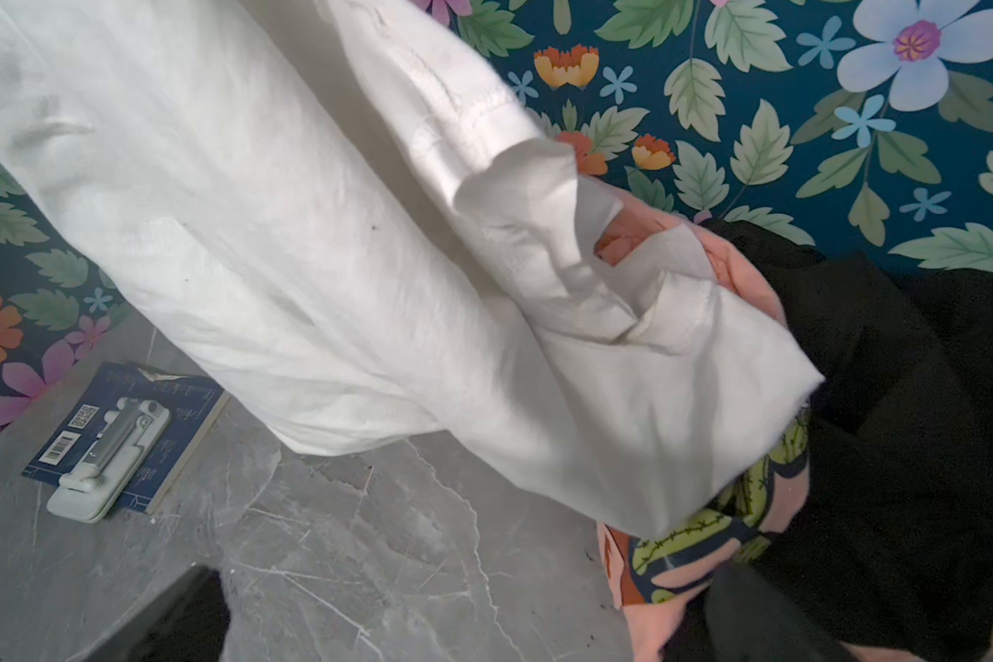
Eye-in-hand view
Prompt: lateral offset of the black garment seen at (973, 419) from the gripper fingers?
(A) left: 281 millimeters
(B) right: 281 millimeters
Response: B

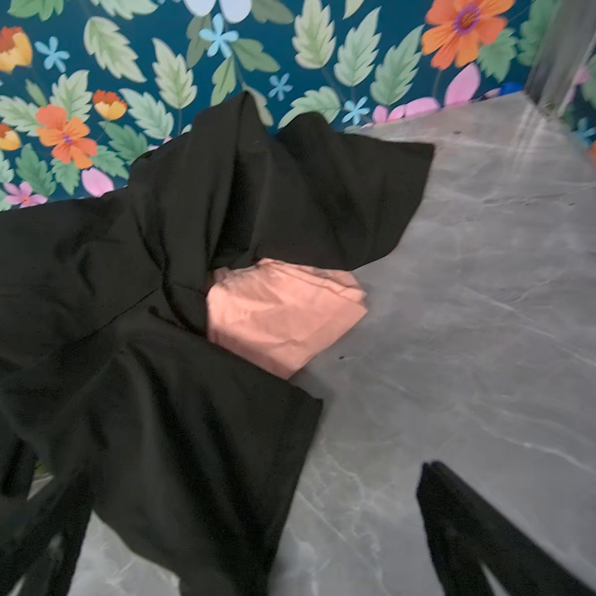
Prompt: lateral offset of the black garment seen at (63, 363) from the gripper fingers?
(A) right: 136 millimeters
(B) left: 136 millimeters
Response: B

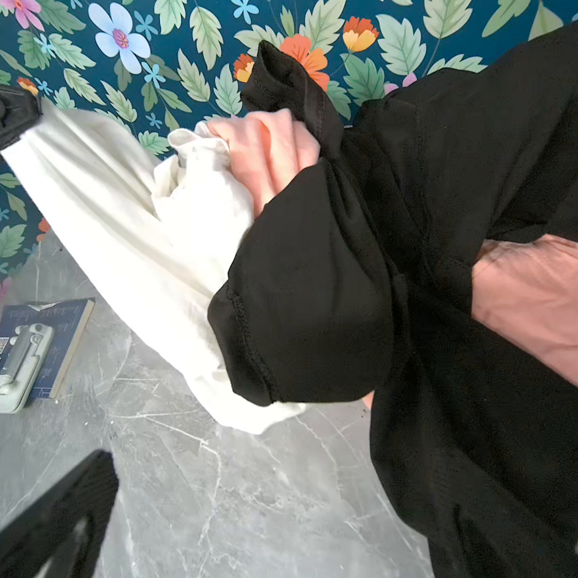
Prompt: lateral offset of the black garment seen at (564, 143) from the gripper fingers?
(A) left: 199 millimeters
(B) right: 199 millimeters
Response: B

